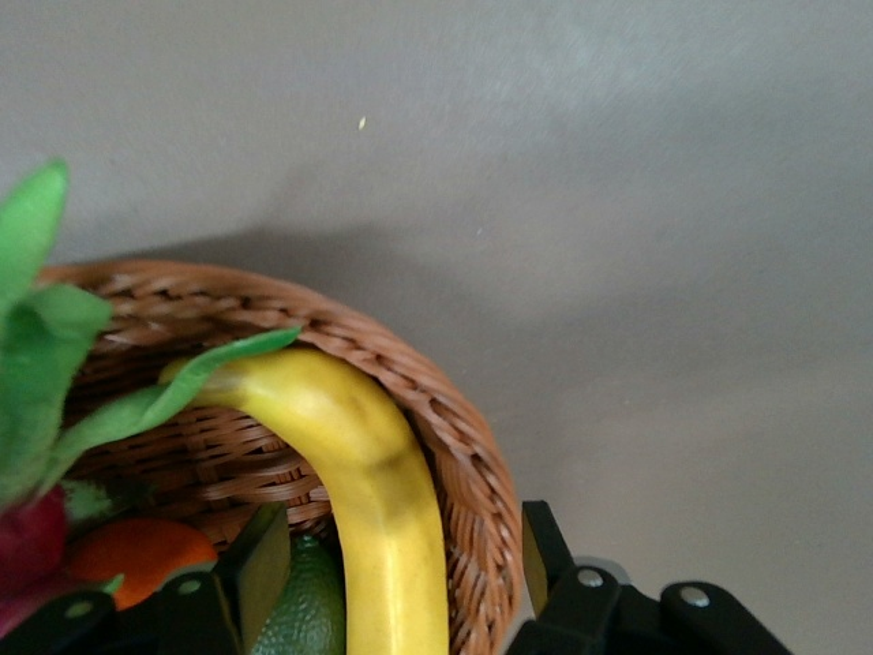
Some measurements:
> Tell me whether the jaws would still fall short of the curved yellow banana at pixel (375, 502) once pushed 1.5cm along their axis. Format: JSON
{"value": true}
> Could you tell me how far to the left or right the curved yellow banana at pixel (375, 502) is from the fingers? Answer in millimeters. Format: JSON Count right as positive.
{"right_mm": -13}
